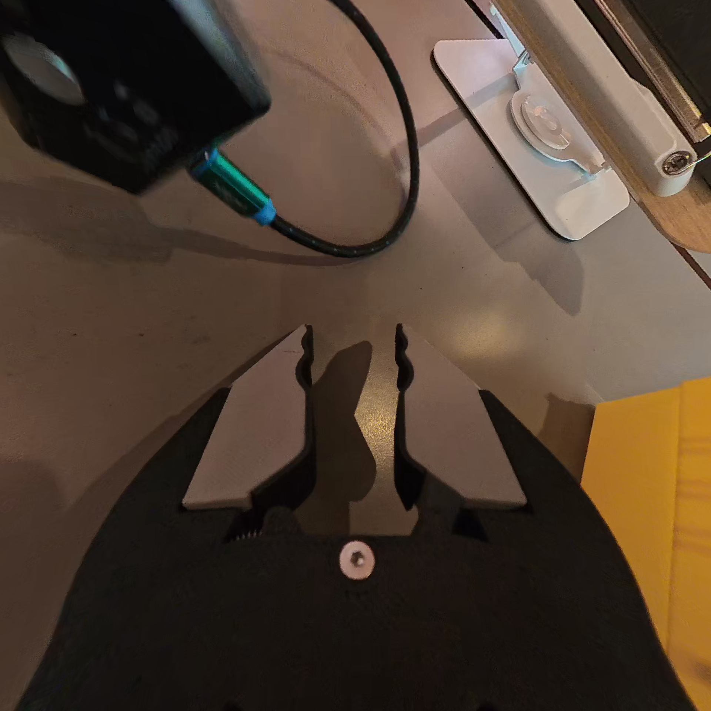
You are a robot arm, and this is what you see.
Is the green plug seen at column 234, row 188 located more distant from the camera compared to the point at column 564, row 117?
Nope.
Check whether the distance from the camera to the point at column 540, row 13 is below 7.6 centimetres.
Nope.
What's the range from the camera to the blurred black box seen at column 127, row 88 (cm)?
It's about 7.3 centimetres away.
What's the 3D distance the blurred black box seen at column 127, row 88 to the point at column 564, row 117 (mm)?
It comes to 402 millimetres.
